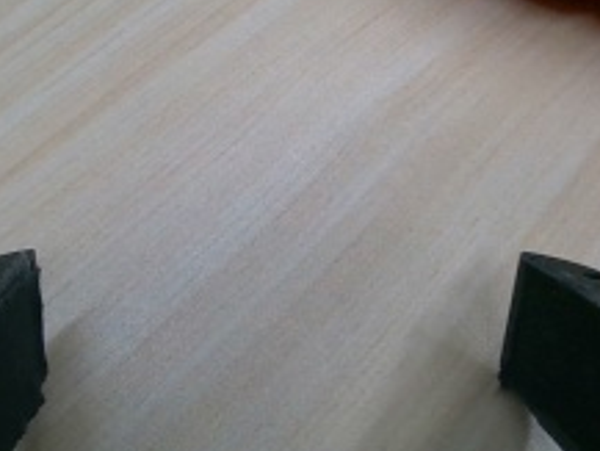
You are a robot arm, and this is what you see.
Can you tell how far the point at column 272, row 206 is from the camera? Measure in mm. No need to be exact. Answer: 124mm
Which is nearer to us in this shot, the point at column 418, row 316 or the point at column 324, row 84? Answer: the point at column 418, row 316
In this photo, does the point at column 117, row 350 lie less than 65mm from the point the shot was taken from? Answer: no
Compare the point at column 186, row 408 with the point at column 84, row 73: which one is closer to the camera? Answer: the point at column 186, row 408
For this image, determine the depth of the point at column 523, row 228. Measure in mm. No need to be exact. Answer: 128mm
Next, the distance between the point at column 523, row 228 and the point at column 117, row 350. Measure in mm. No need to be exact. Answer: 84mm
